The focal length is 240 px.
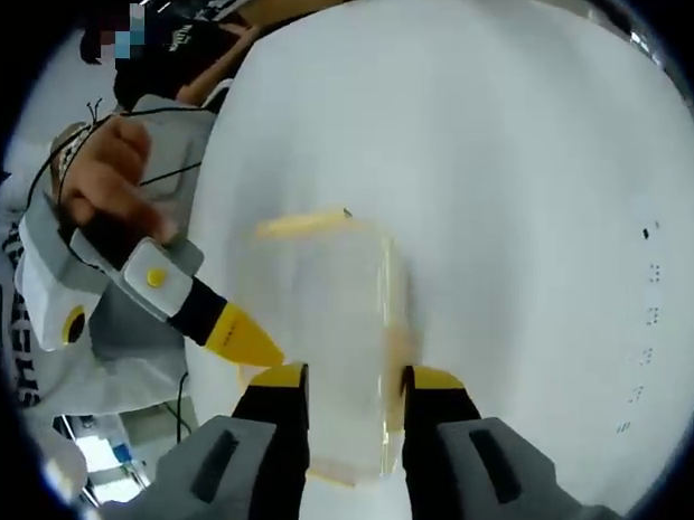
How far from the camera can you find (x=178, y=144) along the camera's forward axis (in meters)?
0.294

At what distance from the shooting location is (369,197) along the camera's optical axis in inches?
8.08

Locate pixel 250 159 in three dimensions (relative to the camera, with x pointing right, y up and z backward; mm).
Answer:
(-128, 133, -274)

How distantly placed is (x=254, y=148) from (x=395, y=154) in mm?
192

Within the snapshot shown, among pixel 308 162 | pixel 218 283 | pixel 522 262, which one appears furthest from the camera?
pixel 218 283

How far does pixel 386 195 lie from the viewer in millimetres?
199

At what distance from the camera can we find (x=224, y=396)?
0.261 m

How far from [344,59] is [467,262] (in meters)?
0.302

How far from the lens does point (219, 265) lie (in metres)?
0.276

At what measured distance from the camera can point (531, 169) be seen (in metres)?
0.150

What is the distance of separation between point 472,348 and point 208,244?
333 millimetres

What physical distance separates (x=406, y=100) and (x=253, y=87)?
279 millimetres

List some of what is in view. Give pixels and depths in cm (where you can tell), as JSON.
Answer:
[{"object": "side latch", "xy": [397, 313]}, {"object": "tabletop", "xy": [522, 214], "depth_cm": 15.3}]

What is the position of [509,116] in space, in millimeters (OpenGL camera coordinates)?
(157, 141, -158)

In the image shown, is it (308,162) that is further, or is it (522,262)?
(308,162)

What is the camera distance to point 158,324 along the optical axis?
27.9 centimetres

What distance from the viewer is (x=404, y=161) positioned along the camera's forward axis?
0.196m

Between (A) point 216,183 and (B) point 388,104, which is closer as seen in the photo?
(B) point 388,104
